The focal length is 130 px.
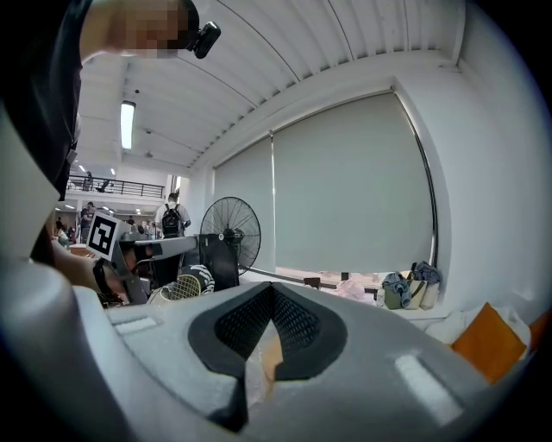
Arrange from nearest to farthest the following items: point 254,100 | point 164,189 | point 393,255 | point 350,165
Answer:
1. point 393,255
2. point 350,165
3. point 254,100
4. point 164,189

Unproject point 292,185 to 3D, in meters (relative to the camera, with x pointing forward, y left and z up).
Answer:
(1.507, -0.215, 0.395)

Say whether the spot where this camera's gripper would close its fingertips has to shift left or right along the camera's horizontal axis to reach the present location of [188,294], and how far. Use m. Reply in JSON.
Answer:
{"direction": "left", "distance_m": 0.679}

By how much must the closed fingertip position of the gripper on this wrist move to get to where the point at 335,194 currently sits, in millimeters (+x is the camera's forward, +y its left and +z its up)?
(1109, -607, 290)

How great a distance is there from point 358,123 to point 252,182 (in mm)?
1558

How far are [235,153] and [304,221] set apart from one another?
1755mm

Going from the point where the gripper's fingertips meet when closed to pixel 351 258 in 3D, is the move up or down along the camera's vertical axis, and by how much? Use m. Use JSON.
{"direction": "down", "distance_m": 0.328}

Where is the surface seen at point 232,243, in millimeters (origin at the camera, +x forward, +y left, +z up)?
(1191, 400, -241)

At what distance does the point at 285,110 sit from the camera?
1.366 meters

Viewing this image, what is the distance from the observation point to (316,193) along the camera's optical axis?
4.363 ft

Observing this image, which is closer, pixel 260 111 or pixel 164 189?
pixel 260 111

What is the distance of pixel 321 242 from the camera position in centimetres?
129.3

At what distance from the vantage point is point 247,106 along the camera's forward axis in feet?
4.913

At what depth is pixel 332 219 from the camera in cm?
123.1

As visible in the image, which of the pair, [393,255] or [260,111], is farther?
[260,111]

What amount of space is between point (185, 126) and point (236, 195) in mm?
1500

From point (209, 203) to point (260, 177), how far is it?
1.499 m

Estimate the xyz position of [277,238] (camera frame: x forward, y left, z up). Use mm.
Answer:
(1628, -33, -255)

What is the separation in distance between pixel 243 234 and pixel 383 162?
1468mm

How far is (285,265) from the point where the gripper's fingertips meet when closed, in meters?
1.532

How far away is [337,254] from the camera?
1188mm

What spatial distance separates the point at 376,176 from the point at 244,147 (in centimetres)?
194.9

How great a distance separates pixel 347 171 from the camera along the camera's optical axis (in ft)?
3.743

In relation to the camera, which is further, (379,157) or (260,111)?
(260,111)

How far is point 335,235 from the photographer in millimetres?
1211

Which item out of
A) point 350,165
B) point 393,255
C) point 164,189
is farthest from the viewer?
point 164,189

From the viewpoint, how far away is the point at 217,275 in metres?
1.426
